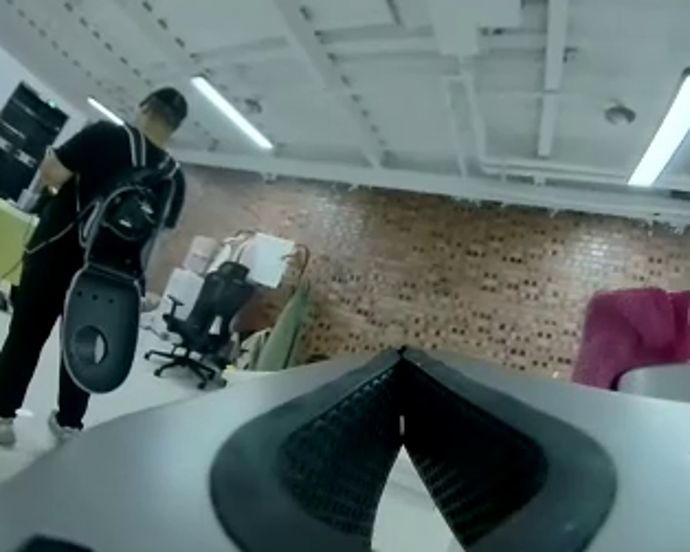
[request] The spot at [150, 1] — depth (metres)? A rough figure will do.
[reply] 2.3
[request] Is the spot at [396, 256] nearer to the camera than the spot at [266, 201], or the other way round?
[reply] spot at [396, 256]
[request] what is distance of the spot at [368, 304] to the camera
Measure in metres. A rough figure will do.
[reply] 3.3
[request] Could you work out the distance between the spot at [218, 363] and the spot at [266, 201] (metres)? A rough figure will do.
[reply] 2.1
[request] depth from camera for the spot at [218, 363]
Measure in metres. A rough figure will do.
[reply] 3.2
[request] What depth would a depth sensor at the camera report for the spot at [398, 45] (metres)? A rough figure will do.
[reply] 2.0
